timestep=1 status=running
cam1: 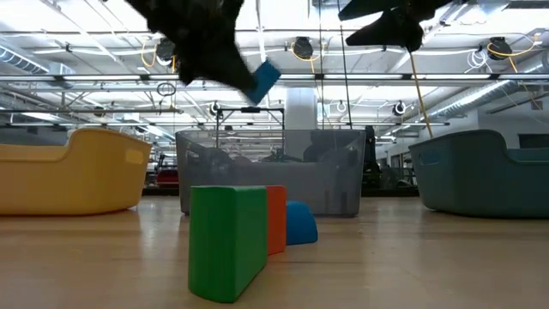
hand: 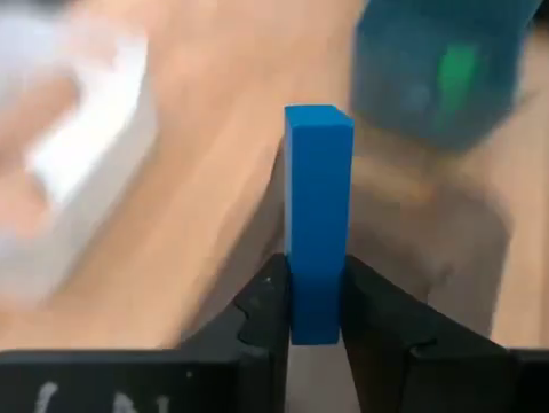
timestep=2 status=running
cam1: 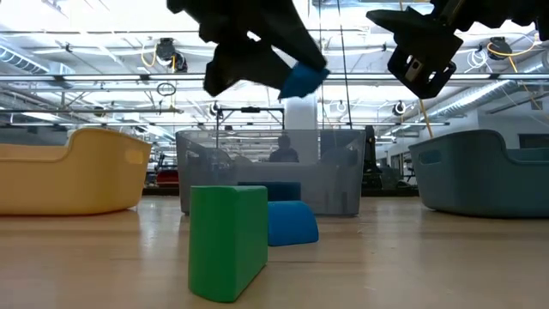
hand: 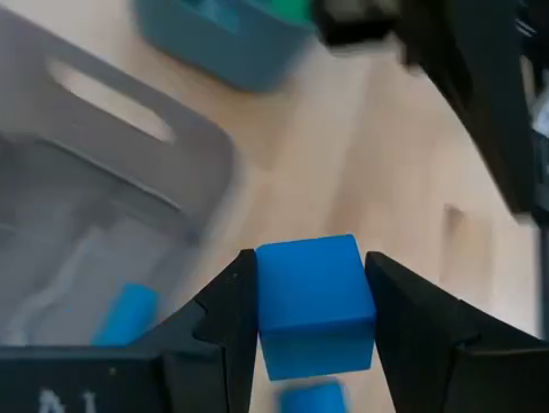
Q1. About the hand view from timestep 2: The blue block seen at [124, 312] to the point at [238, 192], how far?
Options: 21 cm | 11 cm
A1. 11 cm

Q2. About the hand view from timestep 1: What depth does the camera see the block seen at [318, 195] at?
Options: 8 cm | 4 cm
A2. 8 cm

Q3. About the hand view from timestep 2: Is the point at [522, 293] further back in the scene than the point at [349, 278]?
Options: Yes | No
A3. Yes

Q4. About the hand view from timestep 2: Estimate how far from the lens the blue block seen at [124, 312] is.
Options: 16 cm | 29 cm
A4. 16 cm

